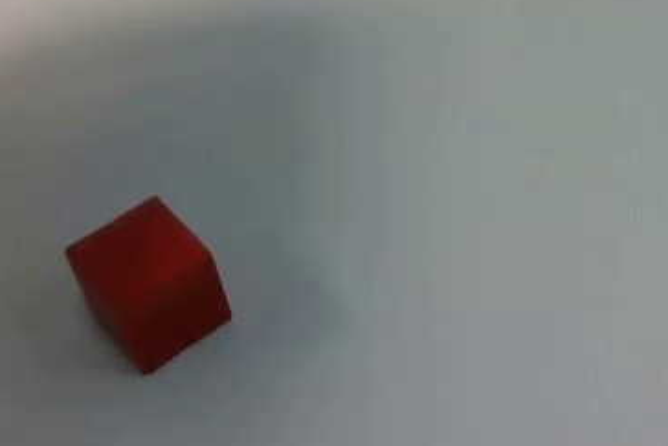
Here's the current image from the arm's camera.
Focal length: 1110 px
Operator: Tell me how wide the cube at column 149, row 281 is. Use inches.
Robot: Probably around 2.2 inches.
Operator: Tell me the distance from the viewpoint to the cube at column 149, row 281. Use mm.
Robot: 498 millimetres.
